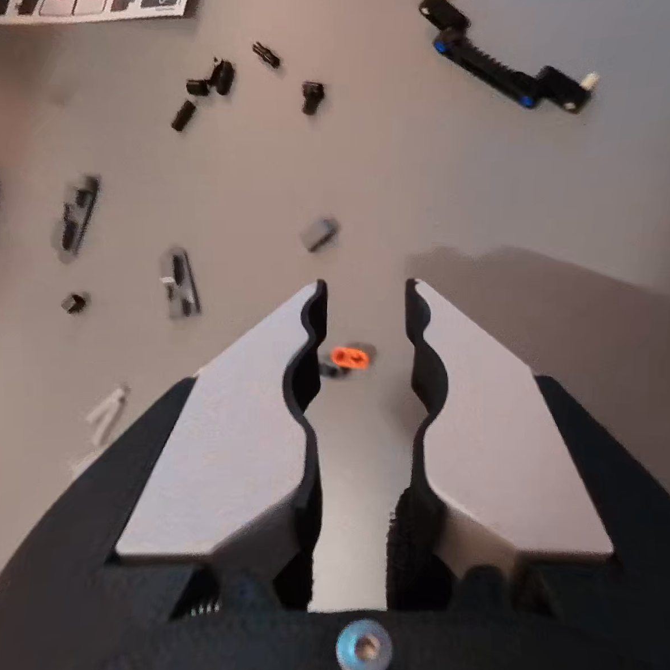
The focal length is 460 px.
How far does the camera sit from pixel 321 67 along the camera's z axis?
0.739ft

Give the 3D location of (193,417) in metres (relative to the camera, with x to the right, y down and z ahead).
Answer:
(-0.025, 0.015, 0.086)

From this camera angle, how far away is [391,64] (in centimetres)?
21.5

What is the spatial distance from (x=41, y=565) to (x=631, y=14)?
266 millimetres

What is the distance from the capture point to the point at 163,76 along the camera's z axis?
252mm

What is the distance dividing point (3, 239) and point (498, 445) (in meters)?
0.294

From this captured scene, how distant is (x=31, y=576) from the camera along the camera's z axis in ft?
0.207

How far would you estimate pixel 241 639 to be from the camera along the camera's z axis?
0.167ft

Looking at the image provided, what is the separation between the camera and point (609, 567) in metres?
0.058

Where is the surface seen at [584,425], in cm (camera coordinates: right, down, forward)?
(4.6, 1.6, 7.9)

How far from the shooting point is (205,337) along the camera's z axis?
0.224 m

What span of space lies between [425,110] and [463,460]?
0.183 m

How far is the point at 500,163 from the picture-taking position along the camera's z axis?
19.4cm

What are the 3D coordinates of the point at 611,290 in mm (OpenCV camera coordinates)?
(112, -18, 174)

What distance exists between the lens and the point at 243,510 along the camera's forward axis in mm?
69
